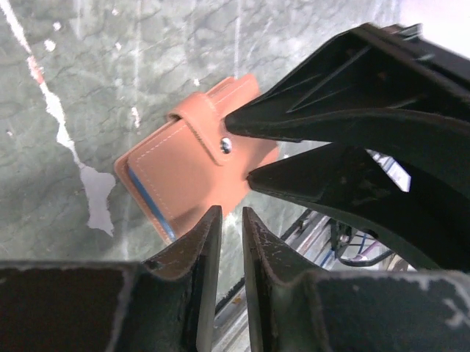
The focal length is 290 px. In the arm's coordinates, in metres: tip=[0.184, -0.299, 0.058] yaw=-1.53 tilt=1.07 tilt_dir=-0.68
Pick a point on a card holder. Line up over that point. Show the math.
Card holder: at (192, 166)
Where the gripper would land: (200, 205)
Gap right in the picture ≈ -0.006 m
Gap up in the picture ≈ 0.023 m
Picture right, in the arm's axes = (cos(yaw), sin(yaw)) = (cos(-1.53), sin(-1.53)) = (0.041, -0.999)
Picture up, in the arm's axes = (-sin(yaw), cos(yaw)) = (0.999, 0.041)
Move = gap right × picture right + gap up × picture up = -0.006 × (0.041, -0.999) + 0.023 × (0.999, 0.041) = (0.023, 0.007) m
Goal = tip + move = (0.184, -0.299) + (0.023, 0.007) = (0.207, -0.292) m
Length of the move = √(0.023² + 0.007²) = 0.024 m
Already lined up (within 0.02 m)? 0.024 ≥ 0.02, so no
